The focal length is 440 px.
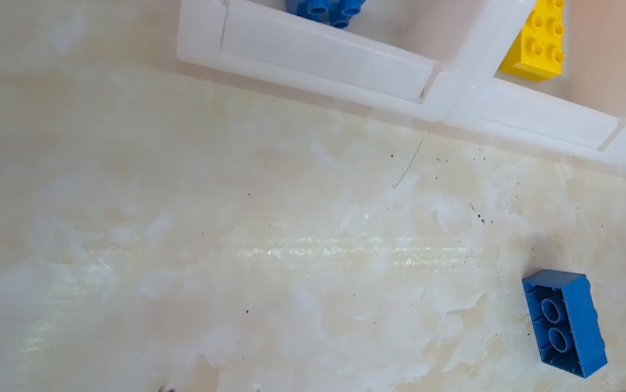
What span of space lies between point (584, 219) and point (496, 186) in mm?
75

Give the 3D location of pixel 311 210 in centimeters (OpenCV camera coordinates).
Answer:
(0.2, 0.6, 22.1)

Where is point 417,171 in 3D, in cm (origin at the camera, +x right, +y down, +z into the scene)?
(5.9, -1.3, 23.7)

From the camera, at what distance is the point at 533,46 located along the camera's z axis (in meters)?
0.229

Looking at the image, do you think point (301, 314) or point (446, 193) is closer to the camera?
point (301, 314)

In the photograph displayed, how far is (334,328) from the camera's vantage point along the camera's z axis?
222 mm

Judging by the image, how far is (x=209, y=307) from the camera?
0.683 feet

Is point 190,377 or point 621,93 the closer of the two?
point 190,377

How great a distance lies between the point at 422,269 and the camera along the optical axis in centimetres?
23.5

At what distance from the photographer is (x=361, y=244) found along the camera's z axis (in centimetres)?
22.7

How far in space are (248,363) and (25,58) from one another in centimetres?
14.7

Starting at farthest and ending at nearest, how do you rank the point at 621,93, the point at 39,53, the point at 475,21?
1. the point at 621,93
2. the point at 39,53
3. the point at 475,21

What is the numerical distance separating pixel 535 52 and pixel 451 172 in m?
0.080

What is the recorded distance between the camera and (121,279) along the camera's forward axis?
7.88 inches

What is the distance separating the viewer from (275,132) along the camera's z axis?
0.218 meters

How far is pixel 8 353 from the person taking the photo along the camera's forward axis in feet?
0.625

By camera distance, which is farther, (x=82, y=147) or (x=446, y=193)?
(x=446, y=193)

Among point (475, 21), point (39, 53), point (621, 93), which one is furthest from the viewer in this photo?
point (621, 93)

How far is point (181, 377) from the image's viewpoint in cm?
20.4

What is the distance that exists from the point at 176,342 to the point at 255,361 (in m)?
0.034

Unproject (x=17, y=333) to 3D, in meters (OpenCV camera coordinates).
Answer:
(-0.105, 0.046, 0.191)

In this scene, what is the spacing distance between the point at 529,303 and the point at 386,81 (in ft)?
0.514

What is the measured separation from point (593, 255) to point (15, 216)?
1.002 ft
